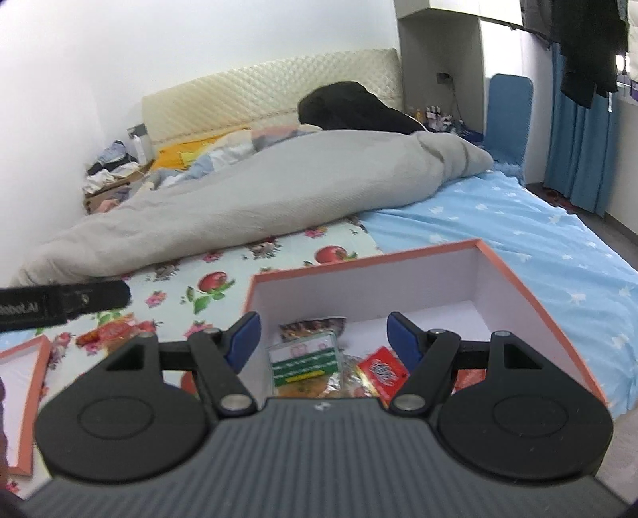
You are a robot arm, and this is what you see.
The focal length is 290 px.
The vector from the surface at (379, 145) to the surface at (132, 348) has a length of 917 mm.
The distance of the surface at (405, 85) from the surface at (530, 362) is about 2200 mm.
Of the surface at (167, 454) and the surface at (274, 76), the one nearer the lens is the surface at (167, 454).
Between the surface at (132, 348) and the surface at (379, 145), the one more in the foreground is the surface at (132, 348).
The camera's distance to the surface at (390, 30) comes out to 1680 mm.
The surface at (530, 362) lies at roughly 65 mm from the camera.
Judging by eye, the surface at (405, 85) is 1847 mm from the camera.
